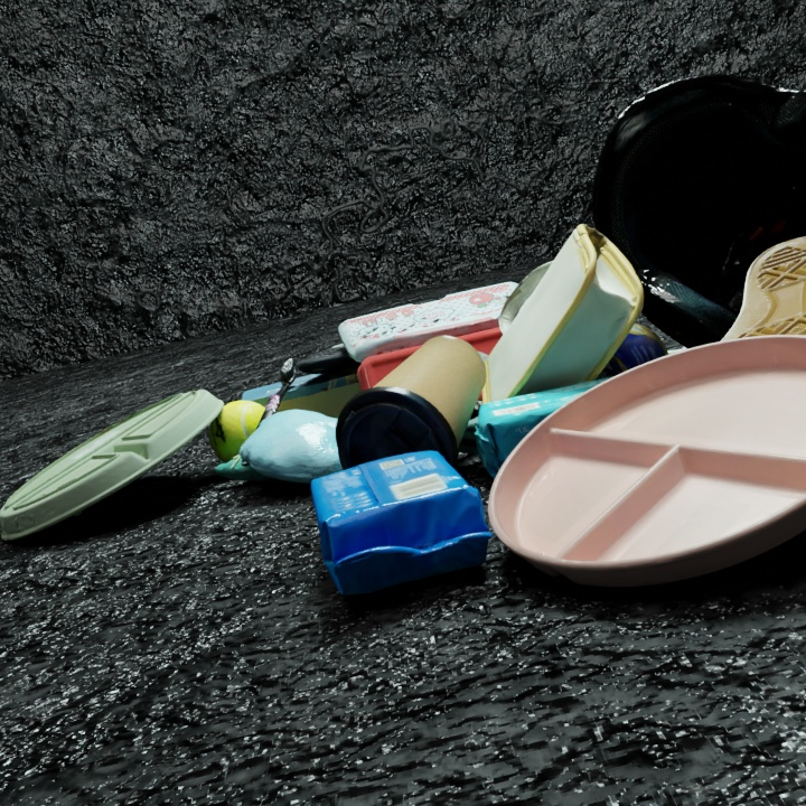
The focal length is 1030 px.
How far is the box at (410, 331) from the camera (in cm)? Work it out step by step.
Opposite edges: (340, 338), (517, 284)
True size across the view ~ 18.4 cm
Size in the image = sqrt((517 - 340)**2 + (338 - 284)**2) = 185 px
Distance = focal length * true size / size in the image = 1030 * 18.4 / 185 = 102.4 cm
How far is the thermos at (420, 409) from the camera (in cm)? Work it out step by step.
Opposite edges: (344, 405), (476, 405)
True size across the view ~ 9.9 cm
Size in the image = 476 - 344 = 132 px
Distance = focal length * true size / size in the image = 1030 * 9.9 / 132 = 77.2 cm
